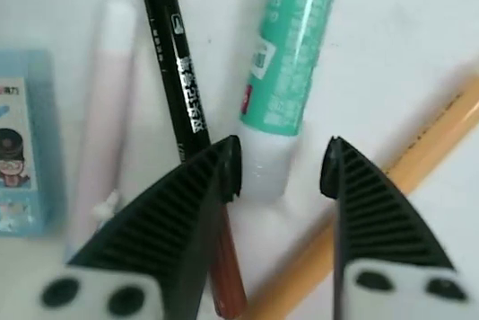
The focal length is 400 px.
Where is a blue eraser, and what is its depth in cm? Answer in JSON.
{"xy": [10, 142], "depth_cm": 12.8}
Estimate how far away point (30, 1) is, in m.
0.133
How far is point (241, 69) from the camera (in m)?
0.138
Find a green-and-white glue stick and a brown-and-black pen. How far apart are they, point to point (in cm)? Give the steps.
Green-and-white glue stick: pixel (289, 69), depth ≈ 12.6 cm
Brown-and-black pen: pixel (171, 88), depth ≈ 13.3 cm
Gap in the image plane ≈ 3.9 cm
Depth gap = 13.3 - 12.6 = 0.7 cm
Straight-line distance = √(gap in the image plane² + depth gap²) = √(3.9² + 0.7²) = 4.0 cm
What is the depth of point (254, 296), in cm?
15.3
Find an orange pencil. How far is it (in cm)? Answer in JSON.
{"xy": [419, 161], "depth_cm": 13.7}
